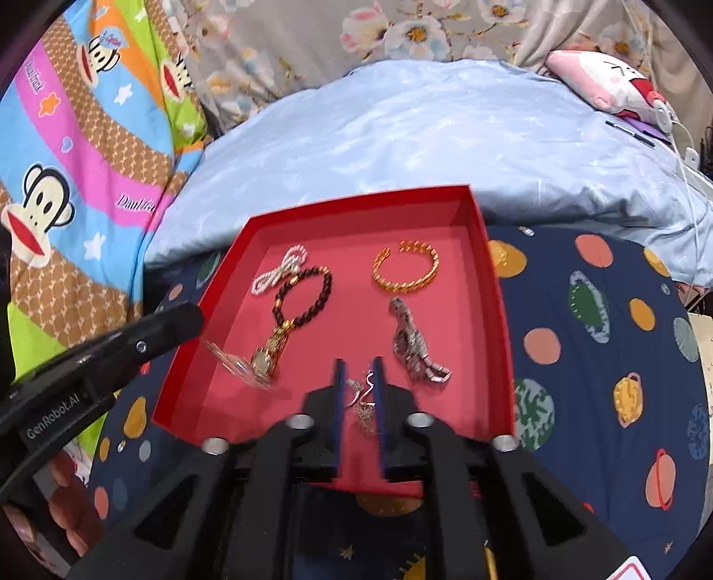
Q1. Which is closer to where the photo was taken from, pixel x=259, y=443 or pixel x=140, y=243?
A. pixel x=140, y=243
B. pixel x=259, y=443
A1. B

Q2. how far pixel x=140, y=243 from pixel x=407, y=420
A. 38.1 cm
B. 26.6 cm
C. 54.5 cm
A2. C

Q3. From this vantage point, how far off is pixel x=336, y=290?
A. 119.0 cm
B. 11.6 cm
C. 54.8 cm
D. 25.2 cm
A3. D

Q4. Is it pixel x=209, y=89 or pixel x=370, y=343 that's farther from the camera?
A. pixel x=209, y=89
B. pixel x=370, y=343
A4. A

